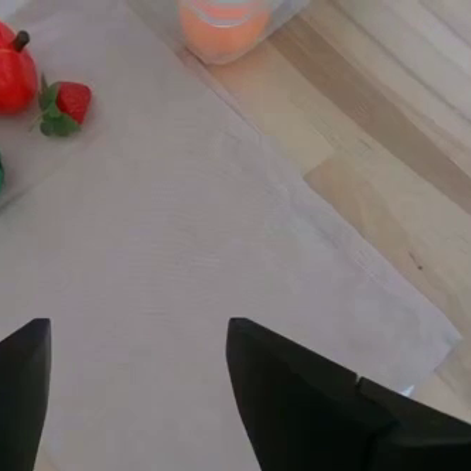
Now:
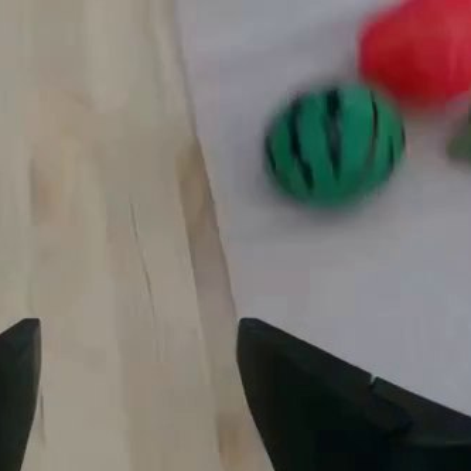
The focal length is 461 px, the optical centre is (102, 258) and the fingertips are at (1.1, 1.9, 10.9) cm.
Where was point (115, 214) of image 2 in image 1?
out of view
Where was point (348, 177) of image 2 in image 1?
out of view
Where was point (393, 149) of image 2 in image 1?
out of view
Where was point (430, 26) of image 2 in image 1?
out of view
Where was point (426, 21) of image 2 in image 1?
out of view
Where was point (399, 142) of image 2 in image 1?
out of view
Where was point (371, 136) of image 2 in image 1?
out of view
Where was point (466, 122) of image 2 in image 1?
[41, 111]
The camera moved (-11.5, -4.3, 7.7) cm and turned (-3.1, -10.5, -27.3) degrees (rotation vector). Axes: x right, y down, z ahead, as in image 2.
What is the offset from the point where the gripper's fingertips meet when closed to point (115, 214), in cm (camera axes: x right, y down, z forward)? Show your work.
Match in image 1: out of view, so can't triangulate
Depth ≈ 27.7 cm
Right of the camera = (x - centre x) × depth / focal length = (115 - 102) × 27.7 / 461 = 0.8 cm
Down from the camera = (y - centre y) × depth / focal length = (214 - 258) × 27.7 / 461 = -2.6 cm
From the fingertips = (right, down, depth) - fingertips = (0.8, -2.6, 27.7) - (1.1, 1.9, 10.9) = (-0.3, -4.5, 16.8) cm
Between the fingers? no
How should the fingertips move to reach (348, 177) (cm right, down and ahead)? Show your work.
Match in image 1: out of view, so can't triangulate
Depth ≈ 20.1 cm
Right of the camera = (x - centre x) × depth / focal length = (348 - 102) × 20.1 / 461 = 10.7 cm
Down from the camera = (y - centre y) × depth / focal length = (177 - 258) × 20.1 / 461 = -3.5 cm
From the fingertips = (right, down, depth) - fingertips = (10.7, -3.5, 20.1) - (1.1, 1.9, 10.9) = (9.6, -5.4, 9.2) cm
Between the fingers? no
